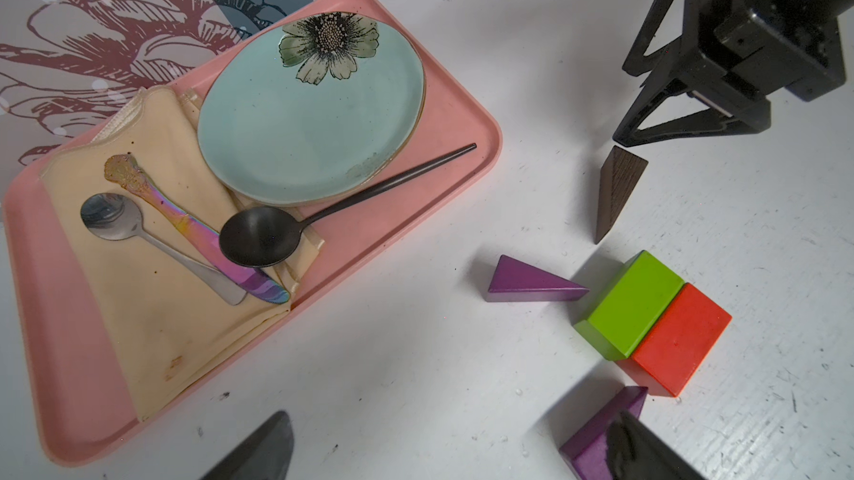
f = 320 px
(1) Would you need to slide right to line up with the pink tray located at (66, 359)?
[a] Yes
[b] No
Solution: [b]
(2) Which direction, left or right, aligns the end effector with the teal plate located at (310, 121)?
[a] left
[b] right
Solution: [a]
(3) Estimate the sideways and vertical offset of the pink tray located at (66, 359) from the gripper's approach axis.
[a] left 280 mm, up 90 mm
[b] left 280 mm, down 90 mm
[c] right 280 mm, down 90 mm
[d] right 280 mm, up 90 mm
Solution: [b]
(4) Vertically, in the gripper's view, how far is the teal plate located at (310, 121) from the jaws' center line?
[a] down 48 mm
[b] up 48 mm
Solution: [b]
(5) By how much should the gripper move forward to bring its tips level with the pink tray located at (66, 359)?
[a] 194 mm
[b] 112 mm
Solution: [b]
